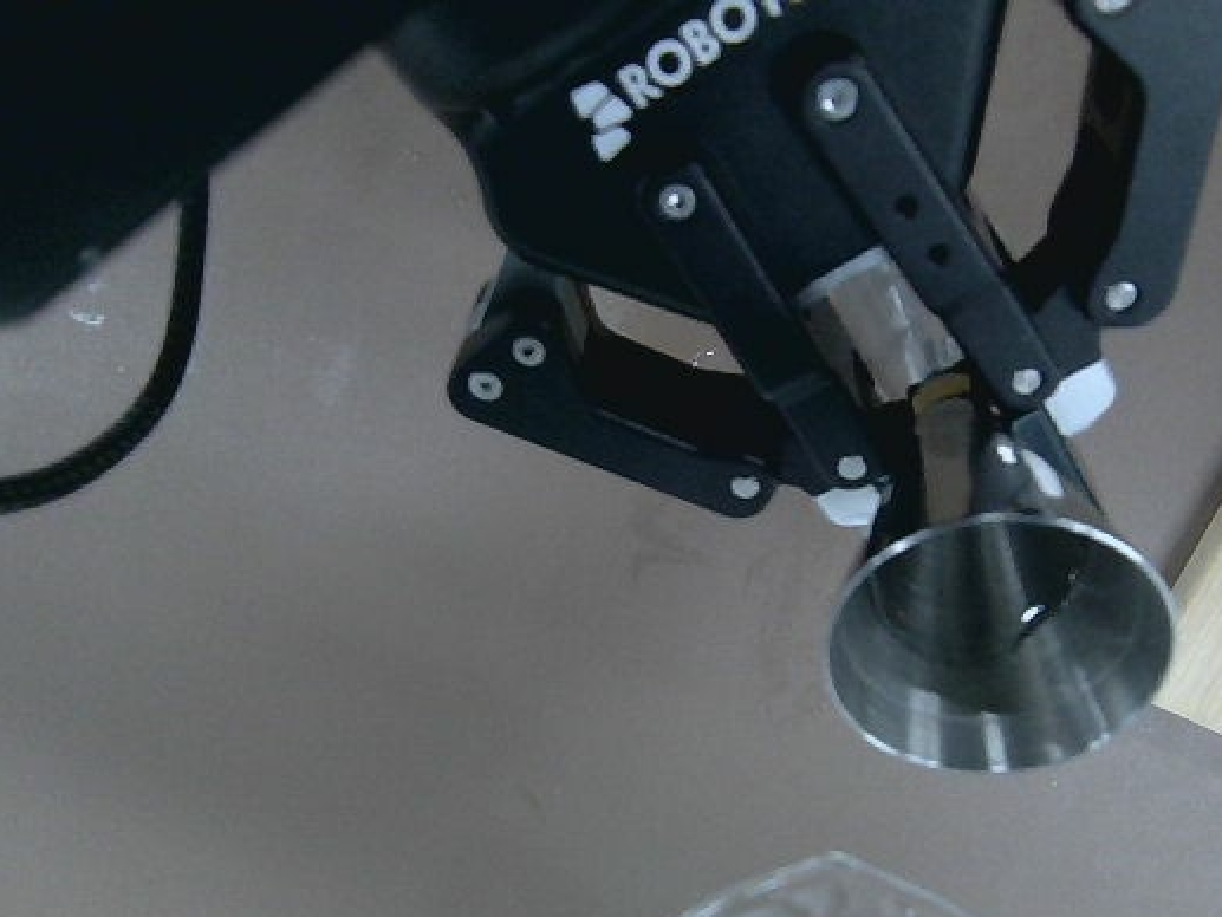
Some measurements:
Does a 0.076 meters opening suffice to grasp the conical polished steel jigger at (1003, 632) across its width? (yes/no)
Answer:
Yes.
